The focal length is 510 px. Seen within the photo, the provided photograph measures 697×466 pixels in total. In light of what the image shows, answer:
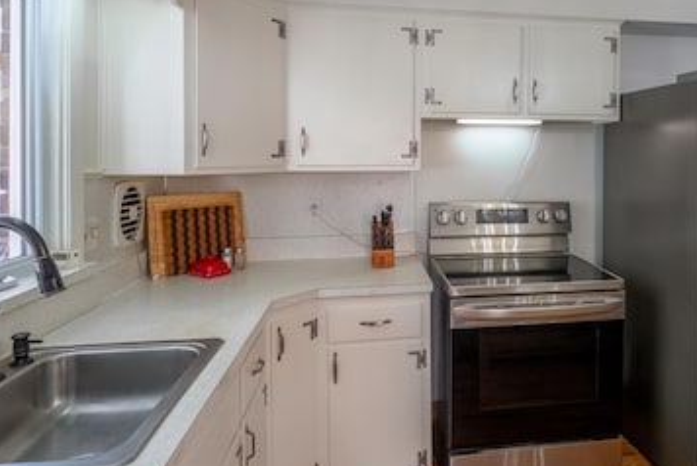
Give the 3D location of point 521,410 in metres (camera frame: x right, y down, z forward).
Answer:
(0.73, 0.72, 2.10)

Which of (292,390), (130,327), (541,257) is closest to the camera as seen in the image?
(130,327)

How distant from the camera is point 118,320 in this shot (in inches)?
72.0

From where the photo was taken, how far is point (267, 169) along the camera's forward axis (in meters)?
2.29

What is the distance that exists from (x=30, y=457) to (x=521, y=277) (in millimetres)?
1806

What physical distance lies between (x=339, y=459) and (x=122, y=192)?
1.38 metres

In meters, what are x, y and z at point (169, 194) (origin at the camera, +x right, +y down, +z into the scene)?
(-0.78, -0.20, 2.52)

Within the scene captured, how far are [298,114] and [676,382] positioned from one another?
2017 millimetres

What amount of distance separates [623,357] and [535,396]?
526 mm

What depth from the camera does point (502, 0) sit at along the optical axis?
2.17 meters

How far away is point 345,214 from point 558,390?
1314mm

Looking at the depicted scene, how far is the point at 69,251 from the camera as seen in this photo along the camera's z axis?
6.37ft

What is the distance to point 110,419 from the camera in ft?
5.08

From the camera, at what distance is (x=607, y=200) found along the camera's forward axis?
2.54 metres

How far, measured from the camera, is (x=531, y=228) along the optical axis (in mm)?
2598

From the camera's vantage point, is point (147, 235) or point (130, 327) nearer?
point (130, 327)

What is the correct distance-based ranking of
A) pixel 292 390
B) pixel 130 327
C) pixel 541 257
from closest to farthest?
pixel 130 327 < pixel 292 390 < pixel 541 257

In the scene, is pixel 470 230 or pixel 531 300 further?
pixel 470 230

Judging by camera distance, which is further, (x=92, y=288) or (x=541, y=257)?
(x=541, y=257)

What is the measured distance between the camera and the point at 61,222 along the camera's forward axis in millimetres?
1939

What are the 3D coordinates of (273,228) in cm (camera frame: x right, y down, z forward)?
(-35, -4, 271)

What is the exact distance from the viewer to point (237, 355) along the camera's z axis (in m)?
1.51

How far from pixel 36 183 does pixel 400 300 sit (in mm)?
1328
